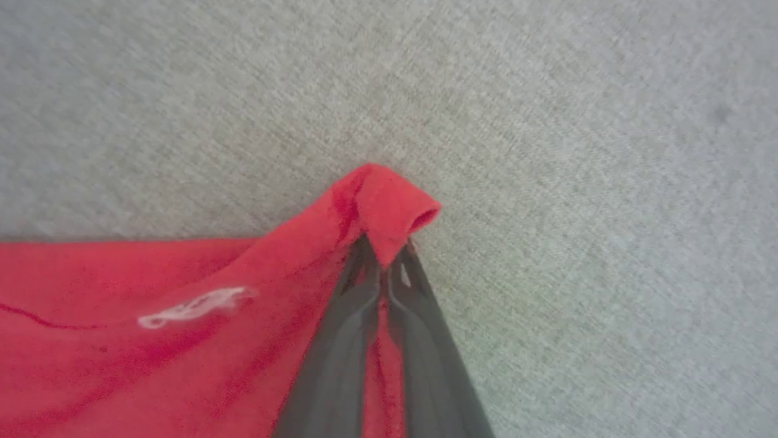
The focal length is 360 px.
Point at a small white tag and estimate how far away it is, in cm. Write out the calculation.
Pixel: (195, 305)
Edge pixels: (139, 323), (253, 291)
Size in the image = sqrt((253 - 139)^2 + (323 - 291)^2) = 118 px
Physical size ≈ 3.1 cm
Depth = focal length * physical size / size in the image = 360 * 3.1 / 118 = 9.5 cm
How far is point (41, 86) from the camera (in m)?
0.10
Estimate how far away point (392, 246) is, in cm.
9.0
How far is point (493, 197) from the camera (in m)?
0.12
